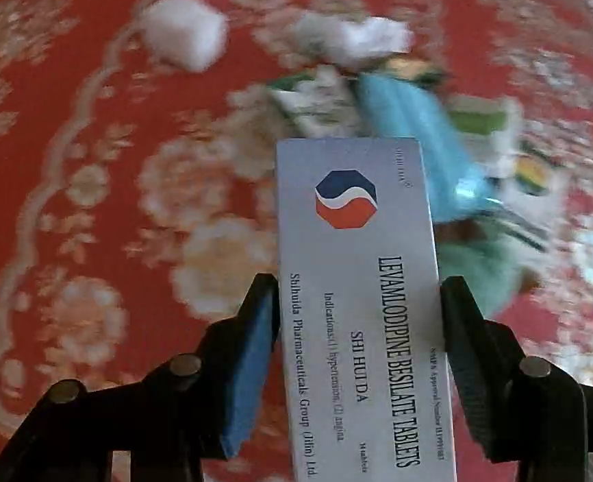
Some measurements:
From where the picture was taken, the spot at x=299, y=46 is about three hundred one millimetres away.
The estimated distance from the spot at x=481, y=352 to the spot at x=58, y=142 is two hundred seventy-seven millimetres.
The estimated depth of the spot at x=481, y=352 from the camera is eighty-four millimetres.
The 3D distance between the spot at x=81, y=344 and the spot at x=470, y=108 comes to three hundred five millimetres.
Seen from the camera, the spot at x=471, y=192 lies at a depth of two hundred twenty-seven millimetres.
